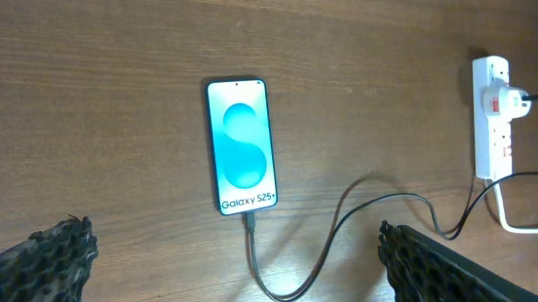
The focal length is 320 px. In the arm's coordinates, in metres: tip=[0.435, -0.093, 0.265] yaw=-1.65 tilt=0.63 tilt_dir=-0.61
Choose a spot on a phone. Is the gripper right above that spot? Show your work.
Phone: pixel (236, 96)
Going straight down, the gripper lands at: (156, 173)
Offset right in the image: about 0.088 m
Offset up in the image: about 0.090 m
Image right, in the arm's axes = (cos(yaw), sin(yaw)) = (cos(-1.65), sin(-1.65)) = (-0.079, -0.997)
Image up, in the arm's axes = (-sin(yaw), cos(yaw)) = (0.997, -0.079)
Move = offset right * image right + offset up * image up = 0.088 * (-0.079, -0.997) + 0.090 * (0.997, -0.079) = (0.083, -0.095) m
New position = tip + move = (0.435, -0.093) + (0.083, -0.095) = (0.518, -0.188) m
Distance to move = sqrt(0.083^2 + (-0.095)^2) = 0.126 m
Lined up (within 0.02 m)? 0.126 >= 0.02, so no
